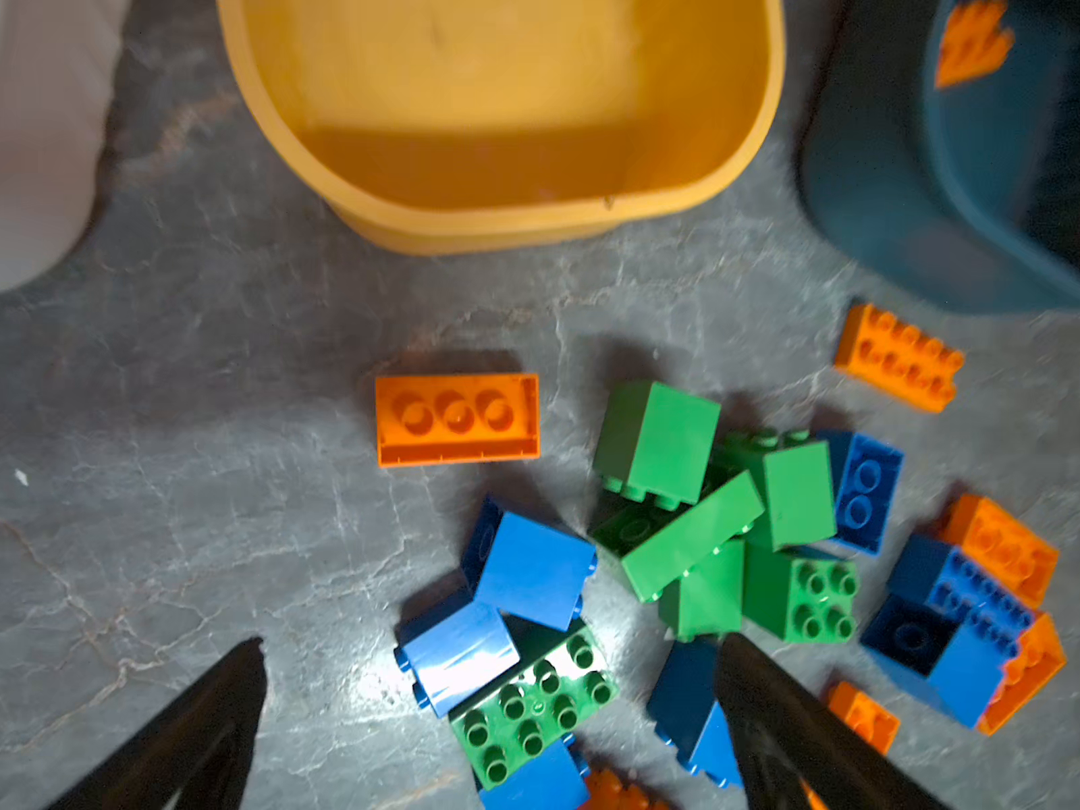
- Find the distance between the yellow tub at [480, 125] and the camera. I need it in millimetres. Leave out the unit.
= 187
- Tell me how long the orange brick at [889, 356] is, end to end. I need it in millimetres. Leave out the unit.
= 63
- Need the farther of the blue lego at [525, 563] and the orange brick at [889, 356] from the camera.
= orange brick
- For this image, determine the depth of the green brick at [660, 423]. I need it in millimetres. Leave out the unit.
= 177
